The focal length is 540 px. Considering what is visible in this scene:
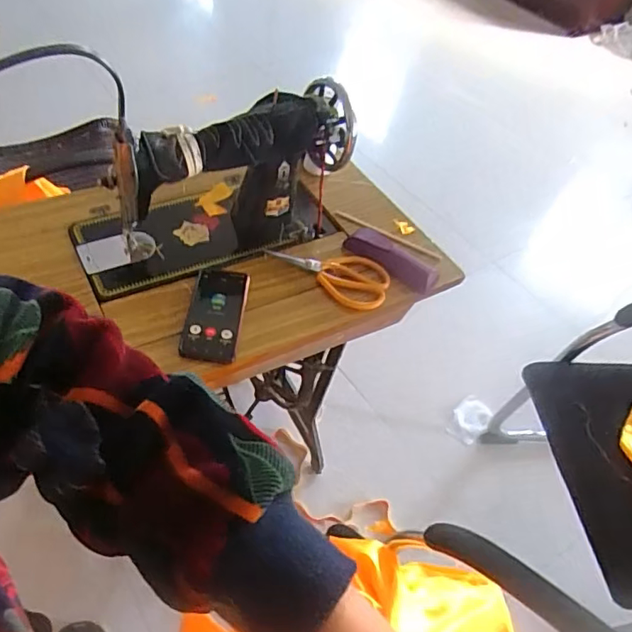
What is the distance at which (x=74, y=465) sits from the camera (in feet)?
0.799

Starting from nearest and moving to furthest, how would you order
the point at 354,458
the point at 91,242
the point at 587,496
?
the point at 91,242, the point at 587,496, the point at 354,458

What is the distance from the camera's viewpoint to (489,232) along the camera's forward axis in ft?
7.017

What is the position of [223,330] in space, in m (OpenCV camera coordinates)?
(-0.128, 0.019, 0.710)

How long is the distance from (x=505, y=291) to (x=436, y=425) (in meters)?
0.669

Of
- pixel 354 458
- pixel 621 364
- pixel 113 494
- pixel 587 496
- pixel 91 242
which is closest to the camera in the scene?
pixel 113 494

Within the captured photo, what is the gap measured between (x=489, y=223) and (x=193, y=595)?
2100 millimetres

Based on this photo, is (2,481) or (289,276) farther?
(289,276)

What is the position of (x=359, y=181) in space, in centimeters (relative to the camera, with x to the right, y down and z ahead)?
(7.0, -24.2, 98.9)

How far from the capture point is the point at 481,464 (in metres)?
1.452

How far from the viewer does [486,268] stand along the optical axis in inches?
79.85

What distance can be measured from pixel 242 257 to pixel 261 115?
207 mm

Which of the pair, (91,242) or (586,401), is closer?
(91,242)

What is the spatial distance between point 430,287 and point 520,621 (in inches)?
35.51

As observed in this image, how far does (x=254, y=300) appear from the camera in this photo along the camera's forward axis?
2.539 ft

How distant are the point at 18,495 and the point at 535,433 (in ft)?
4.292

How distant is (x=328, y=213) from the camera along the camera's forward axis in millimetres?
909

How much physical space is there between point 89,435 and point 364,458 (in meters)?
1.286

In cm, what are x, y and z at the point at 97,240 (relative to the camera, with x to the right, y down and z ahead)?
(-34.2, -11.9, 78.9)

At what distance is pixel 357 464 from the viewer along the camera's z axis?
1463 millimetres

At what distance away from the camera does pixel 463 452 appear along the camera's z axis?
1.504 m

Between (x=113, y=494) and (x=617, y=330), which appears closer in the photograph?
(x=113, y=494)

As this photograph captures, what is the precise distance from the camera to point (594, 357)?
1.232 meters
